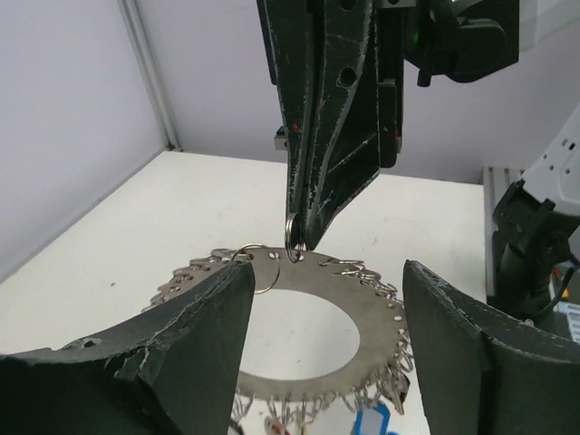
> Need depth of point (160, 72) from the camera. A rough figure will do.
Relative to the camera, point (160, 72) sits at a depth of 894 millimetres.
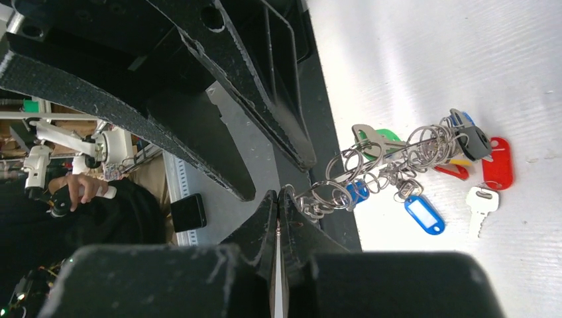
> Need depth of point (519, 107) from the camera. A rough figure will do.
Relative to the camera, point (519, 107) sits at a depth of 250 millimetres.
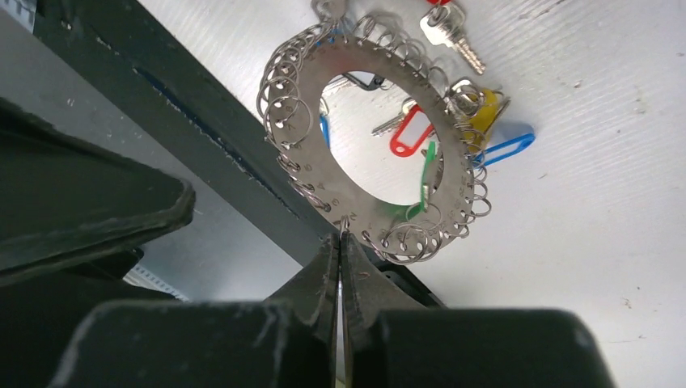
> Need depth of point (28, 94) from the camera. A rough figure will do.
Relative to the camera, point (28, 94) sits at a depth of 383 millimetres.
